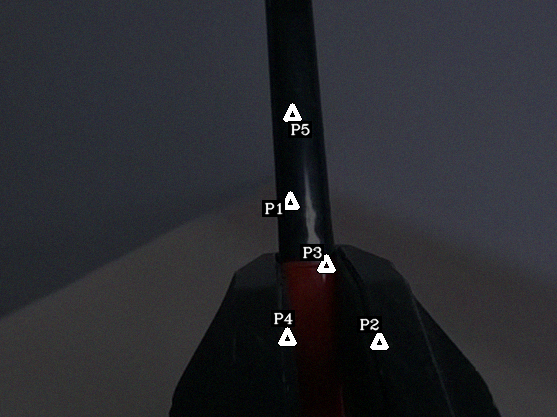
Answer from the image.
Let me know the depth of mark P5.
10.0 cm

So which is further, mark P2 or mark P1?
mark P1

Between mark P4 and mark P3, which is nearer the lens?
mark P4

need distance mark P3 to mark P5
2.9 cm

